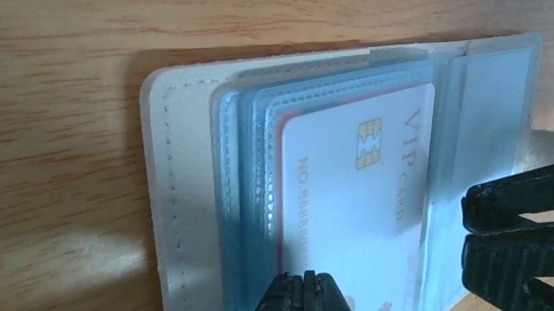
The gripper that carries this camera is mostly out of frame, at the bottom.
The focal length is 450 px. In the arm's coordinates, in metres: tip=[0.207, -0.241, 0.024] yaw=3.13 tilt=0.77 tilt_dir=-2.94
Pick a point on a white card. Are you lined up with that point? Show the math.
White card: pixel (355, 200)
Going straight down, the gripper lands at: (291, 289)
Gap right in the image ~ 0.020 m
Gap up in the image ~ 0.015 m
Image right, in the arm's axes = (cos(yaw), sin(yaw)) = (cos(3.13), sin(3.13)) = (-1.000, 0.012)
Image up, in the arm's axes = (-sin(yaw), cos(yaw)) = (-0.012, -1.000)
Move = gap right * image right + gap up * image up = 0.020 * (-1.000, 0.012) + 0.015 * (-0.012, -1.000) = (-0.020, -0.015) m
Goal = tip + move = (0.207, -0.241) + (-0.020, -0.015) = (0.187, -0.256) m
Length of the move = sqrt((-0.020)**2 + (-0.015)**2) = 0.025 m
Lined up (within 0.02 m)? 0.025 >= 0.02, so no
